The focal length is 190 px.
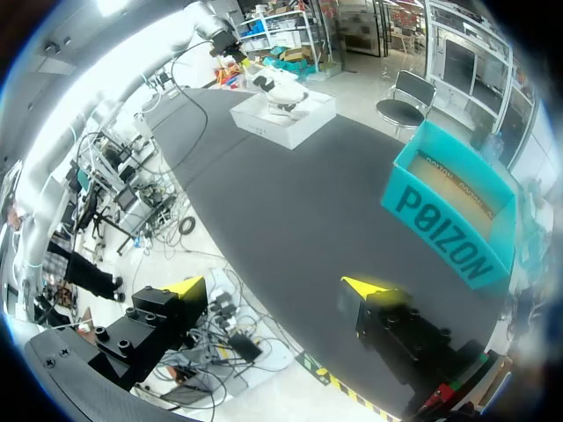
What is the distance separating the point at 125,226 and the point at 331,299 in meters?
2.159

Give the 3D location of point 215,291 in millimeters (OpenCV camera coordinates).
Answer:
(-397, 513, 1095)

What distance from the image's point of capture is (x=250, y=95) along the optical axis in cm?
103.1

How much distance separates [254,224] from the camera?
1.722 ft

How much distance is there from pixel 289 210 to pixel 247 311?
806 mm

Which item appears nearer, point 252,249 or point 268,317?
point 252,249

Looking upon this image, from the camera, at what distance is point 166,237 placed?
1624 mm

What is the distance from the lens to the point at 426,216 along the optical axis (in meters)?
0.322

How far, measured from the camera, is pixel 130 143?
3017mm

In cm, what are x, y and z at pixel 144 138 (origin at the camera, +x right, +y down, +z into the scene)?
(-291.6, -166.2, 313.7)

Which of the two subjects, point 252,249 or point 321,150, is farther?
point 321,150

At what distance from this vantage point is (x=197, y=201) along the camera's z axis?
0.637 m

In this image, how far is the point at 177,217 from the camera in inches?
67.49

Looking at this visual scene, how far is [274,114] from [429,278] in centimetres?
88.7

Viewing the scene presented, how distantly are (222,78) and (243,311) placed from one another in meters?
5.023

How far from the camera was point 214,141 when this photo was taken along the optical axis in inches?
32.22

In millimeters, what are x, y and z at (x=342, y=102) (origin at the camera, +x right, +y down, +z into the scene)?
(899, -1488, 2062)

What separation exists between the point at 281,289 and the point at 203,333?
2.950 feet

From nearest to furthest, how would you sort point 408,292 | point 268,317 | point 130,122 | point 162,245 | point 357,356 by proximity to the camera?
1. point 357,356
2. point 408,292
3. point 268,317
4. point 162,245
5. point 130,122

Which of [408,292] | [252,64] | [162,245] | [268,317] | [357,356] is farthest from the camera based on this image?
[162,245]

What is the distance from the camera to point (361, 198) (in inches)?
18.94

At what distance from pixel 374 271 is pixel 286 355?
0.844 meters

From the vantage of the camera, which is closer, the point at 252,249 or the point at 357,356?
the point at 357,356
